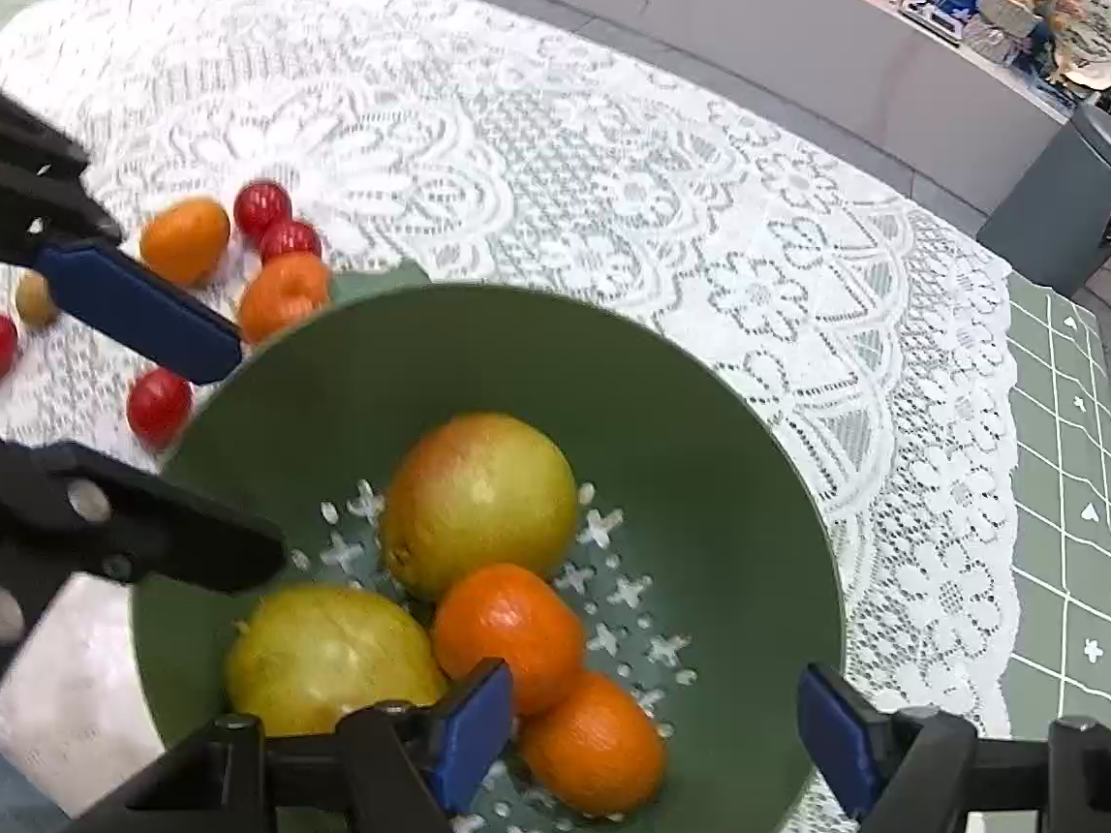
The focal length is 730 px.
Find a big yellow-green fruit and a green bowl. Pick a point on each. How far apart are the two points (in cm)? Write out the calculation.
Big yellow-green fruit: pixel (482, 492), depth: about 21.3 cm
Green bowl: pixel (697, 505), depth: about 25.3 cm
Difference in the image plane: about 6.6 cm
Depth difference = 25.3 - 21.3 = 4.0 cm
Straight-line distance = sqrt(difference in the image plane^2 + depth difference^2) = sqrt(6.6^2 + 4.0^2) = 7.7 cm
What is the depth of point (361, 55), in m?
0.404
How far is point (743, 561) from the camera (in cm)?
24.3
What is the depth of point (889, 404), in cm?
38.2
